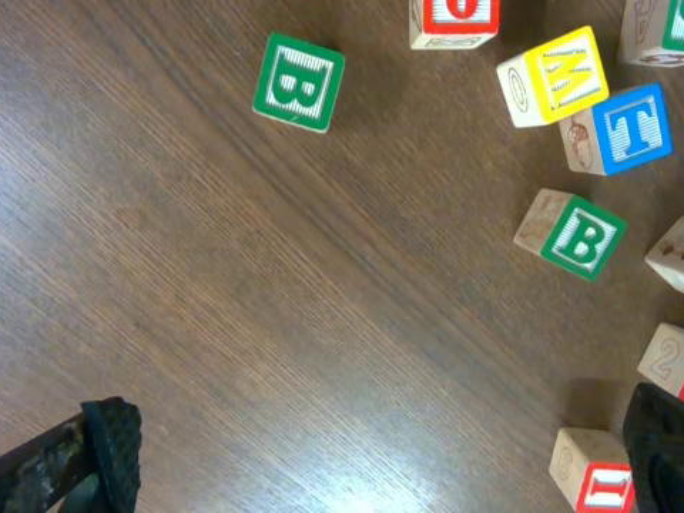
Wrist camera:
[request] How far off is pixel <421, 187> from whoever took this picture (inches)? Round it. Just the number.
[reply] 9
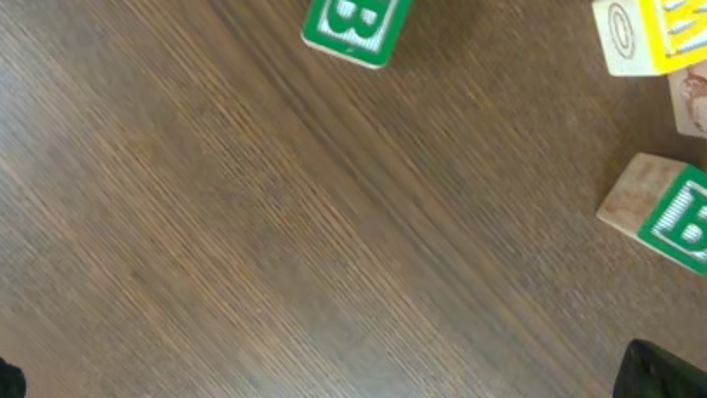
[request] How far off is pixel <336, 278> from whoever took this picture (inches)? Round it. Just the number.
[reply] 9
